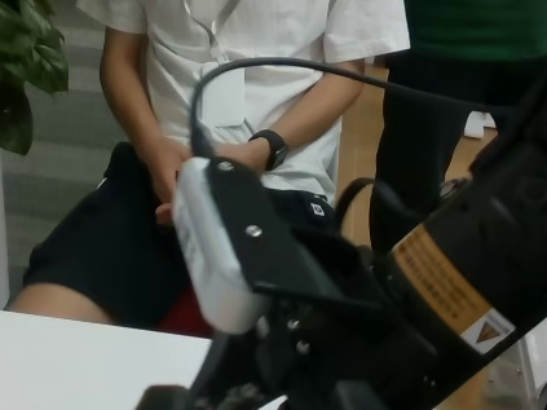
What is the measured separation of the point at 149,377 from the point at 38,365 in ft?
0.284

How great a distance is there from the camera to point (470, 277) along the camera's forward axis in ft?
0.866

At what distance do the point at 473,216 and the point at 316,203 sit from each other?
0.846 m

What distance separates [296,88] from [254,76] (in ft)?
0.196

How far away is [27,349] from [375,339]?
41.4 cm

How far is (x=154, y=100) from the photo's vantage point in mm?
1100

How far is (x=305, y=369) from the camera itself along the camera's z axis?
273 millimetres

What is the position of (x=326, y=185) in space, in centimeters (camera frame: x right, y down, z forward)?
(7.8, -2.8, 116.1)

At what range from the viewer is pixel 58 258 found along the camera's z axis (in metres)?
0.924

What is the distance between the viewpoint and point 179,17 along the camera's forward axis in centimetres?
102.3

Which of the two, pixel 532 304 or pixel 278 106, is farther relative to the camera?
pixel 278 106

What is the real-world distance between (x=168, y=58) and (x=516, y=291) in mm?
852

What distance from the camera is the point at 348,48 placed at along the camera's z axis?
1.077 meters

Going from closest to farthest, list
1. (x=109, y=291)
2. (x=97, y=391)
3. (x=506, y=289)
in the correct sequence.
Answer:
(x=506, y=289)
(x=97, y=391)
(x=109, y=291)

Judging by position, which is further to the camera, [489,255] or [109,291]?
[109,291]

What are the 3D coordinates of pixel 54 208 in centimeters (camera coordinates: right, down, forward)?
(-48.0, 0.8, 170.7)

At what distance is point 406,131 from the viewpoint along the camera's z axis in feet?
4.907

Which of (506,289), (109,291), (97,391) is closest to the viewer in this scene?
(506,289)

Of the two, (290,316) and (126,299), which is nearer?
(290,316)

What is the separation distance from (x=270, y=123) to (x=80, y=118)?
1.042m

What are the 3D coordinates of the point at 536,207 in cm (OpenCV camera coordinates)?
(8.3, 0.1, 25.4)

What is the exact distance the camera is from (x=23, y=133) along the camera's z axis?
1148 millimetres

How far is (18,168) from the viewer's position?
1841 mm
